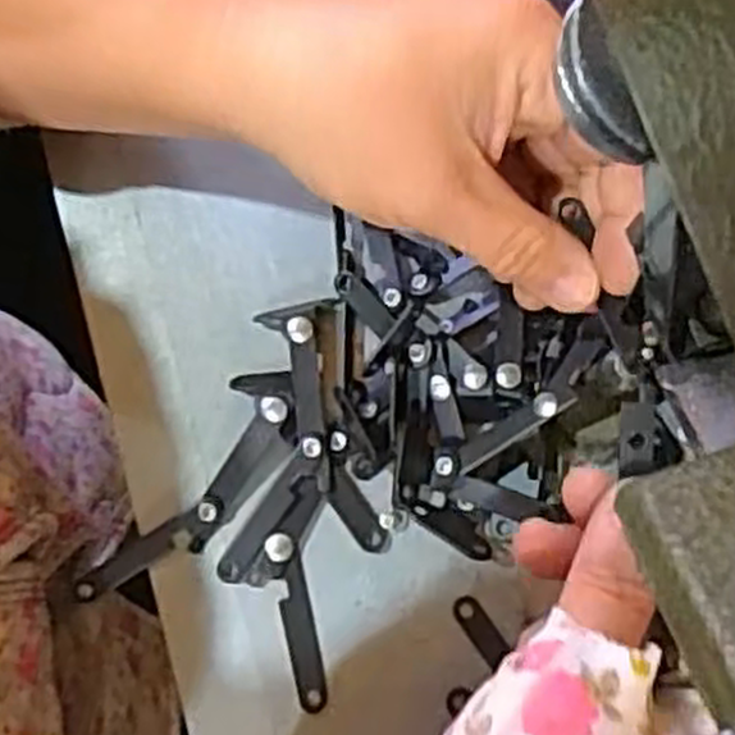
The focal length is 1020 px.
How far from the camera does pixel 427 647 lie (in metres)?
0.328

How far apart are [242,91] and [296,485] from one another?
130 millimetres

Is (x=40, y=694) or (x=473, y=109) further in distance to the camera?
(x=40, y=694)

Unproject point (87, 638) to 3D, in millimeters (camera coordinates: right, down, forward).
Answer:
(-105, 101, 413)

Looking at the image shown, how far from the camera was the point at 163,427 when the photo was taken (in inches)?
13.34

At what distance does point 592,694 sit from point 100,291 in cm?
20.8

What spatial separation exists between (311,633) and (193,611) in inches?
1.48

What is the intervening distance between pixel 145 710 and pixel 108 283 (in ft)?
0.601

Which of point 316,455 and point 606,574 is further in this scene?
point 316,455

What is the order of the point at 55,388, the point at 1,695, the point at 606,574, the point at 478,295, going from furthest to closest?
the point at 55,388, the point at 478,295, the point at 1,695, the point at 606,574

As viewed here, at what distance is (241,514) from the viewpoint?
33.2 centimetres

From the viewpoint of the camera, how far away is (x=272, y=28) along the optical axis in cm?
25.5

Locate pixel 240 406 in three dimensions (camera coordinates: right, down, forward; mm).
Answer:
(-41, 12, 336)

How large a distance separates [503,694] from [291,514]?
0.118 m

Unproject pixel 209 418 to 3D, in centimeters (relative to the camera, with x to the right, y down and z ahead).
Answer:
(-5.0, 1.5, 33.7)

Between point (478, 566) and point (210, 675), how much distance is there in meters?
0.088

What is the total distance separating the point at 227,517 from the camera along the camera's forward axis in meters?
0.332

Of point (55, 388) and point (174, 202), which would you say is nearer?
point (174, 202)

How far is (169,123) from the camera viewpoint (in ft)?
0.939

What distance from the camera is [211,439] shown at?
0.335m

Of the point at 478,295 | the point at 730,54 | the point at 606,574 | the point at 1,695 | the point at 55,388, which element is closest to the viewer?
the point at 730,54

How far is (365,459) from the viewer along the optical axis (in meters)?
0.333

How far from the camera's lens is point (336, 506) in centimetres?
33.1
